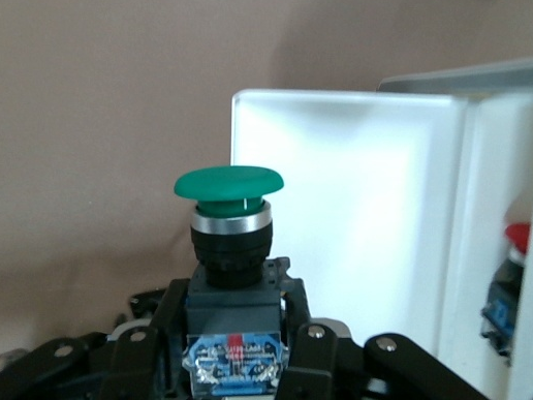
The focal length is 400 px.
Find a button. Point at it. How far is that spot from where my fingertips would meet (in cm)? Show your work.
Where the fingertips would meet: pixel (236, 299), depth ≈ 16.4 cm
Button: pixel (229, 185), depth ≈ 12.8 cm
Ahead = object depth - fingertip depth = 12.8 - 16.4 = -3.6 cm
Right of the fingertips ≈ 0.0 cm
Down from the fingertips ≈ -5.0 cm
Straight-line distance = sqrt(ahead^2 + right^2 + down^2) = sqrt((-3.6)^2 + 0.0^2 + (-5.0)^2) = 6.2 cm
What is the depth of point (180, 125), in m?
0.374
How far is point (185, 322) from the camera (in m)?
0.146
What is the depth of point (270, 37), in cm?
36.3
